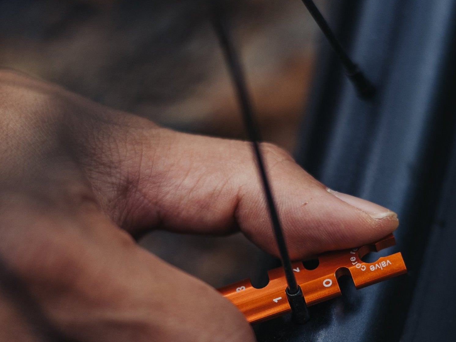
- what depth is the orange anodized tool seen at column 314, row 280 at
(in meters) A rough figure will do.
- 0.22 m.
